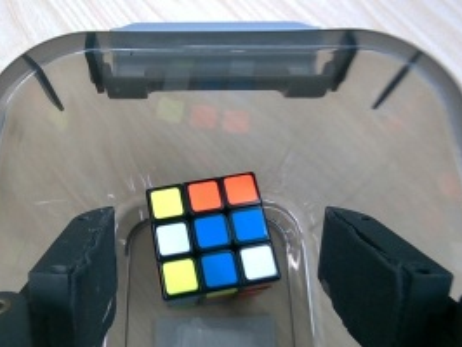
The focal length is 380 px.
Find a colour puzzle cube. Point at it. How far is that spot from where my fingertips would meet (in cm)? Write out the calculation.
Where the fingertips would meet: at (215, 230), depth ~ 11.2 cm
Colour puzzle cube: at (217, 264), depth ~ 17.6 cm
Ahead = object depth - fingertip depth = 17.6 - 11.2 = 6.4 cm
Right of the fingertips ~ 0.6 cm
Down from the fingertips ~ 2.0 cm
Total distance = sqrt(ahead**2 + right**2 + down**2) = sqrt(6.4**2 + 0.6**2 + 2.0**2) = 6.7 cm
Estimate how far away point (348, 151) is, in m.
0.175
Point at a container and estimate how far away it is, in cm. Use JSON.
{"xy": [125, 111], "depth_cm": 17.0}
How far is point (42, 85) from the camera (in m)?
0.138
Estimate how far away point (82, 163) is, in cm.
20.0
